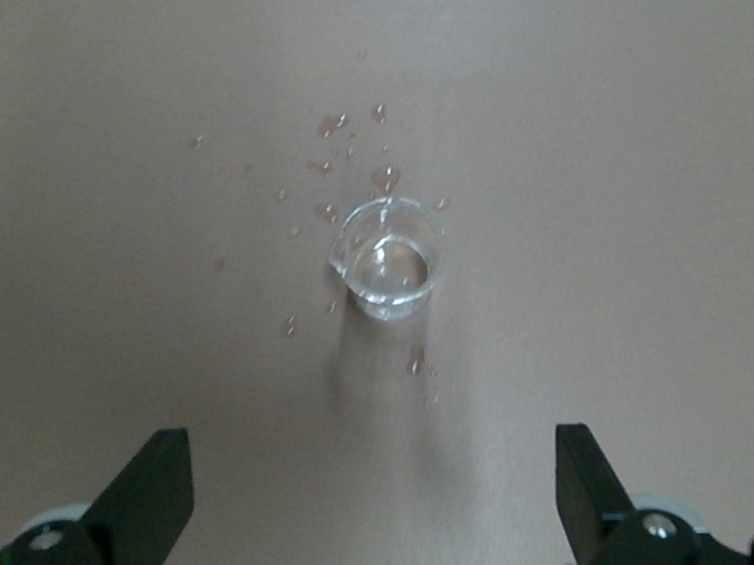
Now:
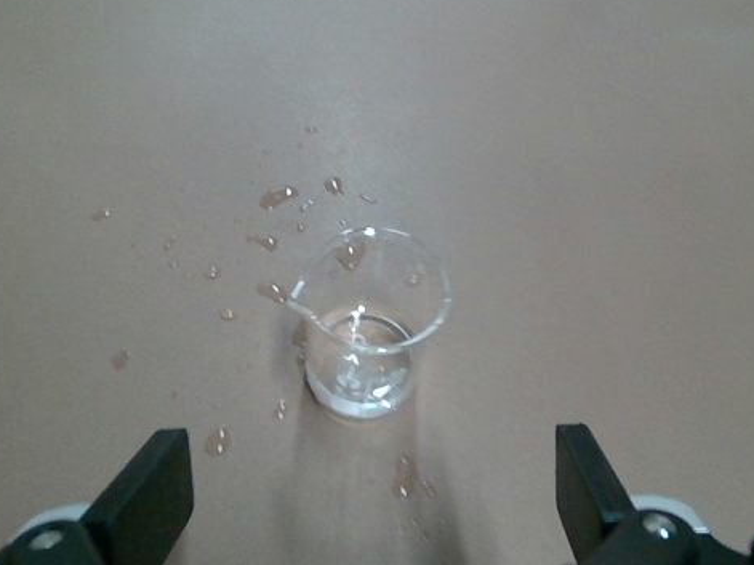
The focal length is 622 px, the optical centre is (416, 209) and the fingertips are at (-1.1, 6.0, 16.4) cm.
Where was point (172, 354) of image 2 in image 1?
[253, 262]
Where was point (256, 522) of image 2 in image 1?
[313, 385]
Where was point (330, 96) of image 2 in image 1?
[380, 15]
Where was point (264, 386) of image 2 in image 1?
[320, 289]
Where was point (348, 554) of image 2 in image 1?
[374, 409]
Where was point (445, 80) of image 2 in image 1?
out of view
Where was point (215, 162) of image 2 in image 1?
[281, 89]
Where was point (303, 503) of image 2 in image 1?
[344, 374]
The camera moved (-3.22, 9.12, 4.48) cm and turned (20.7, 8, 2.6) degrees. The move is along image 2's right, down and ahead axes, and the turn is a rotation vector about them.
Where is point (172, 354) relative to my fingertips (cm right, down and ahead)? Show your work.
Match in image 1: (253, 262)
Lens distortion: small
Corrected for the turn = (253, 262) rotated by (-20.7, -8, -2.6) degrees = (140, 528)
Disparity in y = 528 − 354 = 174 px
Pixels from centre = 528 − 209 = 319 px
Depth = (focal length × move down − pixels from centre × move ahead) ÷ disparity = (622 × 9.12 − 319 × 4.48) ÷ 174 = (5672.64 − 1429.12) ÷ 174 = 4243.52 ÷ 174 = 24.4 cm
Right of the camera ≈ -9.7 cm
Down from the camera ≈ 5.8 cm
Offset = (right, down, depth) − fingertips = (-9.7, 5.8, 24.4) − (-1.1, 6.0, 16.4) = (-8.6, -0.2, 8.0) cm
Between the fingers? no
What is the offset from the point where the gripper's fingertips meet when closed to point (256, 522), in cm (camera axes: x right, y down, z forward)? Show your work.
Match in image 1: (313, 385)
Lens distortion: small
Corrected for the turn = (313, 385) rotated by (-20.7, -8, -2.6) degrees = (205, 691)
Disparity in y = 691 − 522 = 169 px
Pixels from centre = 691 − 209 = 482 px
Depth = (focal length × move down − pixels from centre × move ahead) ÷ disparity = (622 × 9.12 − 482 × 4.48) ÷ 169 = (5672.64 − 2159.36) ÷ 169 = 3513.28 ÷ 169 = 20.8 cm
Right of the camera = (x − centre x) × depth ÷ focal length = (256 − 416) × 20.8 ÷ 622 = -5.4 cm
Down from the camera = (y − centre y) × depth ÷ focal length = (522 − 209) × 20.8 ÷ 622 = 10.5 cm
Offset = (right, down, depth) − fingertips = (-5.4, 10.5, 20.8) − (-1.1, 6.0, 16.4) = (-4.3, 4.5, 4.4) cm
Between the fingers? no
